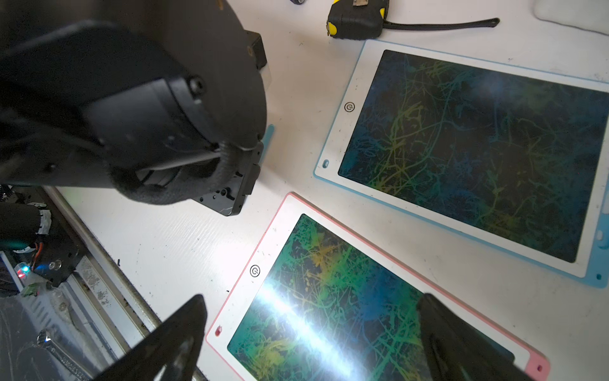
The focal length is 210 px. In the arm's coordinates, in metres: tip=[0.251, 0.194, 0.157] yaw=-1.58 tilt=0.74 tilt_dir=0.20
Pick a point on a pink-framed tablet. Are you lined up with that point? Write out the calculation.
Pink-framed tablet: pixel (329, 296)
Where the gripper would land if it went straight down: (332, 273)
Offset right in the image ≈ -0.004 m
Offset up in the image ≈ -0.021 m
Image right, in the arm's axes = (cos(yaw), sin(yaw)) = (cos(-1.58), sin(-1.58)) = (-0.009, -1.000)
Image up, in the arm's axes = (-sin(yaw), cos(yaw)) = (1.000, -0.009)
Move = offset right × image right + offset up × image up = -0.004 × (-0.009, -1.000) + (-0.021) × (1.000, -0.009) = (-0.021, 0.004) m
New position = tip + move = (0.251, 0.194) + (-0.021, 0.004) = (0.230, 0.198) m
Length of the move = √((-0.021)² + 0.004²) = 0.021 m
Lined up (within 0.02 m)? 0.021 ≥ 0.02, so no
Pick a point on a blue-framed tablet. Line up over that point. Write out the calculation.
Blue-framed tablet: pixel (461, 158)
Where the gripper would land if it went straight down: (332, 273)
Offset right in the image ≈ 0.141 m
Offset up in the image ≈ 0.112 m
Image right, in the arm's axes = (cos(yaw), sin(yaw)) = (cos(-1.58), sin(-1.58)) = (-0.009, -1.000)
Image up, in the arm's axes = (-sin(yaw), cos(yaw)) = (1.000, -0.009)
Move = offset right × image right + offset up × image up = 0.141 × (-0.009, -1.000) + 0.112 × (1.000, -0.009) = (0.111, -0.142) m
New position = tip + move = (0.251, 0.194) + (0.111, -0.142) = (0.362, 0.052) m
Length of the move = √(0.111² + (-0.142)²) = 0.180 m
Lined up before moving (within 0.02 m)? 0.180 ≥ 0.02, so no
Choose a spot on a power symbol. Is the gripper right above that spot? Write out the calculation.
Power symbol: pixel (348, 107)
Where the gripper would land if it went straight down: (332, 273)
Offset right in the image ≈ 0.025 m
Offset up in the image ≈ 0.185 m
Image right, in the arm's axes = (cos(yaw), sin(yaw)) = (cos(-1.58), sin(-1.58)) = (-0.009, -1.000)
Image up, in the arm's axes = (-sin(yaw), cos(yaw)) = (1.000, -0.009)
Move = offset right × image right + offset up × image up = 0.025 × (-0.009, -1.000) + 0.185 × (1.000, -0.009) = (0.185, -0.027) m
New position = tip + move = (0.251, 0.194) + (0.185, -0.027) = (0.436, 0.167) m
Length of the move = √(0.185² + (-0.027)²) = 0.187 m
Lined up (within 0.02 m)? 0.187 ≥ 0.02, so no
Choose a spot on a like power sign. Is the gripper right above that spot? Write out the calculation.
Like power sign: pixel (255, 271)
Where the gripper would land if it went straight down: (332, 273)
Offset right in the image ≈ -0.090 m
Offset up in the image ≈ -0.001 m
Image right, in the arm's axes = (cos(yaw), sin(yaw)) = (cos(-1.58), sin(-1.58)) = (-0.009, -1.000)
Image up, in the arm's axes = (-sin(yaw), cos(yaw)) = (1.000, -0.009)
Move = offset right × image right + offset up × image up = -0.090 × (-0.009, -1.000) + (-0.001) × (1.000, -0.009) = (0.000, 0.090) m
New position = tip + move = (0.251, 0.194) + (0.000, 0.090) = (0.251, 0.284) m
Length of the move = √(0.000² + 0.090²) = 0.090 m
Lined up (within 0.02 m)? 0.090 ≥ 0.02, so no
